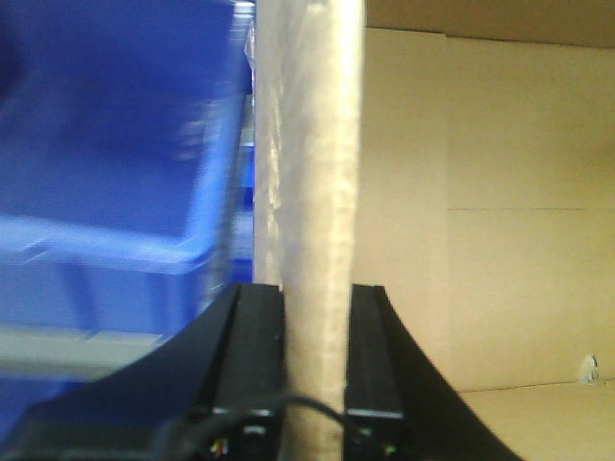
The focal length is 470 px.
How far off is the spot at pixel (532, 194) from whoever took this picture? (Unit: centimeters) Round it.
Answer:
approx. 35 cm
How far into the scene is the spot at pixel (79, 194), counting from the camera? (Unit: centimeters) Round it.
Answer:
approx. 59 cm
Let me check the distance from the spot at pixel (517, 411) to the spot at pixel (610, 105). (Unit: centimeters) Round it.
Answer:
approx. 22 cm
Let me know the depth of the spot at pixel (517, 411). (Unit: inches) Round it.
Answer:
approx. 13 in
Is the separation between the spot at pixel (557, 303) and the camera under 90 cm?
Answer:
yes
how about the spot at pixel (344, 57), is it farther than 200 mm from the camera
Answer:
no
